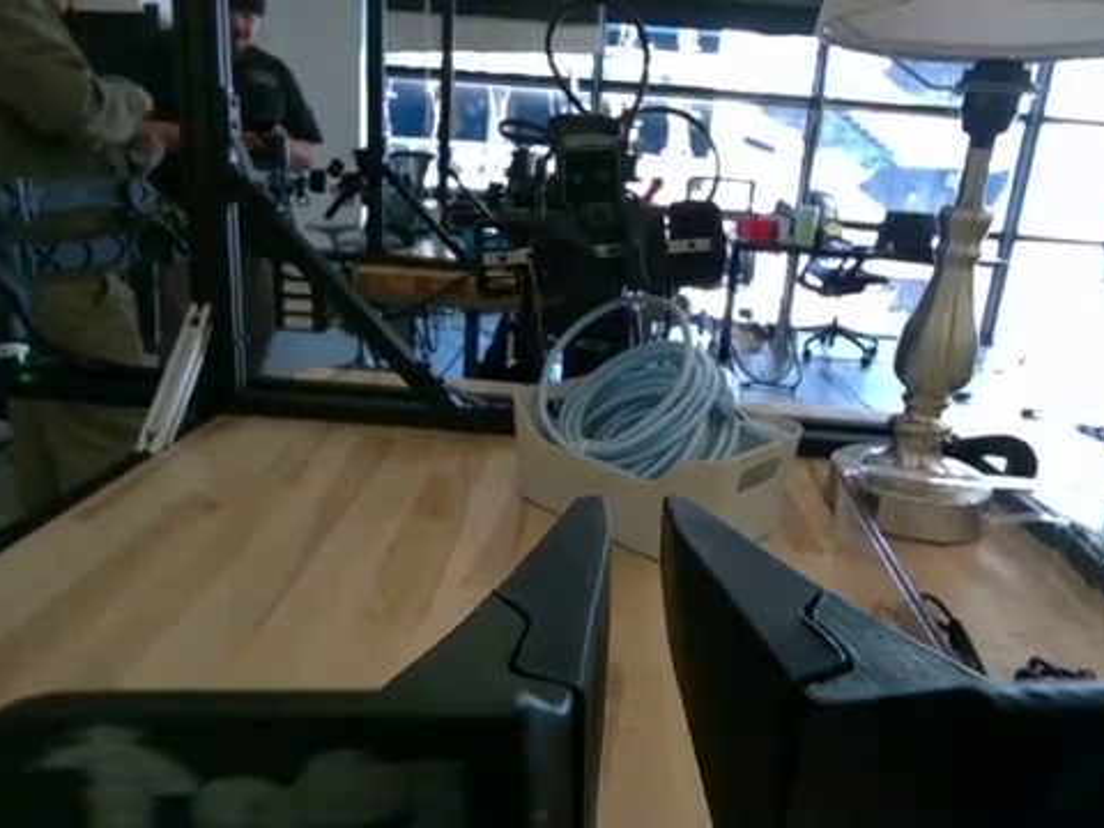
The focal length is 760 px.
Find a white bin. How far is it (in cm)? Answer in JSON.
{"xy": [734, 486], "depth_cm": 49.1}
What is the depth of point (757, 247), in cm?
361.6
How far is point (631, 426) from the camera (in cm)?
57.5
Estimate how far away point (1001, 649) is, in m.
0.44
